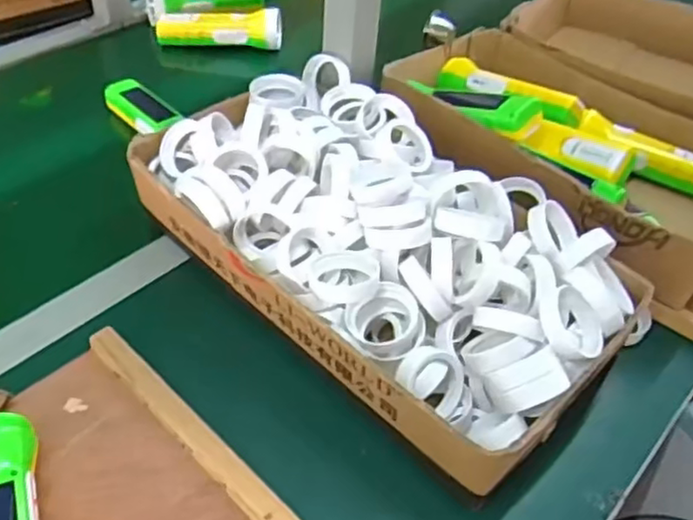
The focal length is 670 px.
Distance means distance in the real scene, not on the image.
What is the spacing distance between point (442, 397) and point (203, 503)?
188 millimetres

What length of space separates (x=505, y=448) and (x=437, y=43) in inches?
19.85

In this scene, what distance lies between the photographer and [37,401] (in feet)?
1.598

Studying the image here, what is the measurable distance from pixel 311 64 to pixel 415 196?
0.222 metres

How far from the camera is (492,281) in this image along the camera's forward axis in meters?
0.492

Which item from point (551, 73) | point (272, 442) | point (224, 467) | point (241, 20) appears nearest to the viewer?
point (224, 467)

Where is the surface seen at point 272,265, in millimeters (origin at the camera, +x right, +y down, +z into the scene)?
(-56, 4, 508)

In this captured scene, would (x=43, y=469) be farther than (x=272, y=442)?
No

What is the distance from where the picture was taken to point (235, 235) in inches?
21.34

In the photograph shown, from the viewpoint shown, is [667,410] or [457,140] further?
[457,140]

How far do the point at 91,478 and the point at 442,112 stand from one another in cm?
43.9

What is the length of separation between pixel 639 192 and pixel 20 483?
26.15 inches

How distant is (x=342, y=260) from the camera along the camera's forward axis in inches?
20.24

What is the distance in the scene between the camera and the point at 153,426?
483 millimetres

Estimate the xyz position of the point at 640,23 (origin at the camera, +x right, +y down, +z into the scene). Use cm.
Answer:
(39.5, -31.8, 92.4)

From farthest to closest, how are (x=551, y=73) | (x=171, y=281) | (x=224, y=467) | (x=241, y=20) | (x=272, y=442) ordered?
(x=241, y=20), (x=551, y=73), (x=171, y=281), (x=272, y=442), (x=224, y=467)

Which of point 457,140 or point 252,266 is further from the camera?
point 457,140

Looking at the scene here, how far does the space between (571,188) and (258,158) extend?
27.0 centimetres

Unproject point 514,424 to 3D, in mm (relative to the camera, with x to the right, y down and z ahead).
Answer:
(110, 108, 446)

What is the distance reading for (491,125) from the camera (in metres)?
0.622

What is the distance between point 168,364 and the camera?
0.521 m

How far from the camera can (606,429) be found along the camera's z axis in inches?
20.74

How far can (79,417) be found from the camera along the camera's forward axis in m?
0.484
